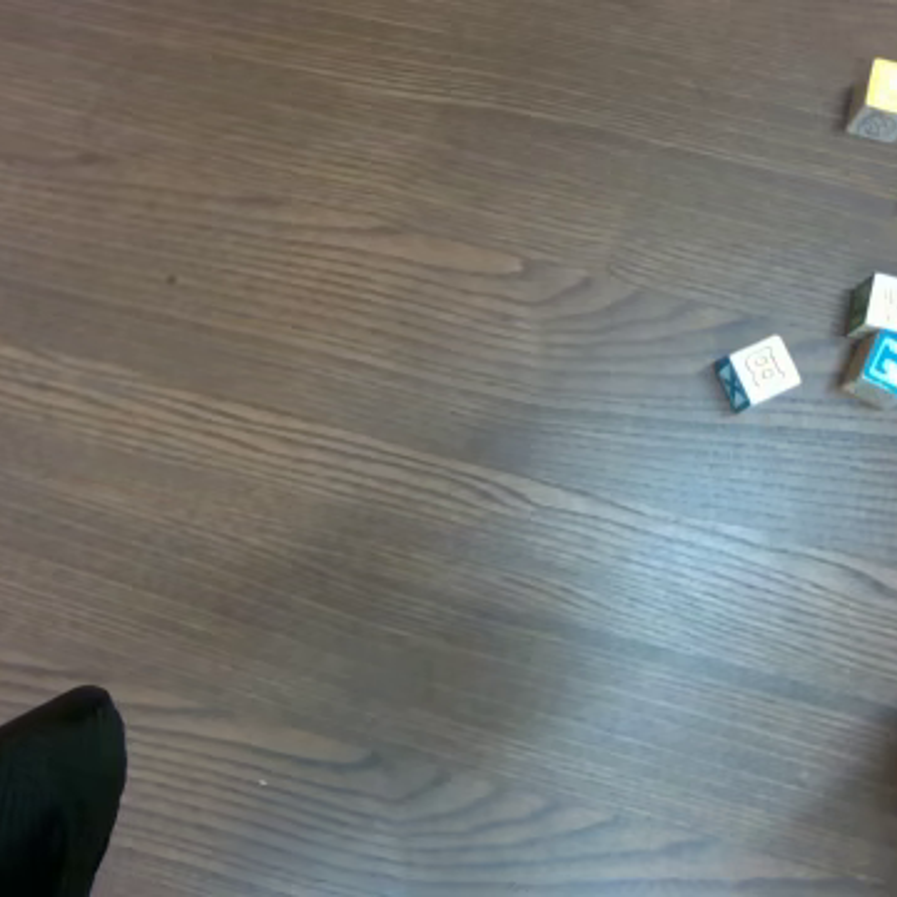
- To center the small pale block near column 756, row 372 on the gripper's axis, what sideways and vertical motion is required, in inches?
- 4.6 inches right / 3.1 inches down
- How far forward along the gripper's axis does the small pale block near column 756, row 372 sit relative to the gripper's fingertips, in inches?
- 13.1 inches
